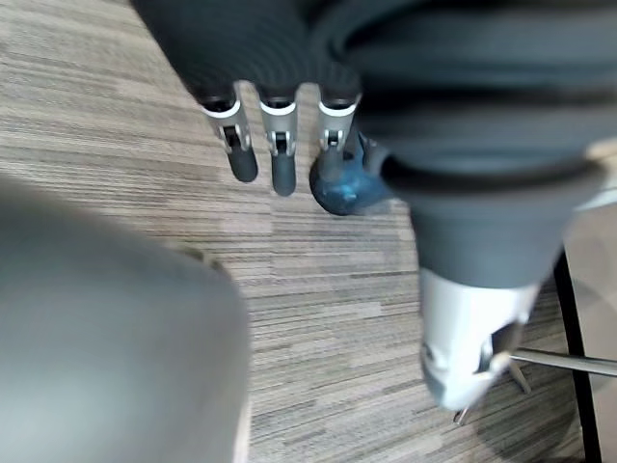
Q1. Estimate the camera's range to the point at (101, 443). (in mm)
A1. Estimated at 103 millimetres.

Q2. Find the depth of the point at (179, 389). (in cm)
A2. I'd say 13.6 centimetres.

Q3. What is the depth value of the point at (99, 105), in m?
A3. It's 0.522 metres away.

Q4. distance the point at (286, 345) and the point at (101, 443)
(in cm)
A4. Just about 52.3 centimetres.

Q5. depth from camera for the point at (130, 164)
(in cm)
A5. Estimated at 52.9 centimetres.

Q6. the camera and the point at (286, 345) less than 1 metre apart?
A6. Yep

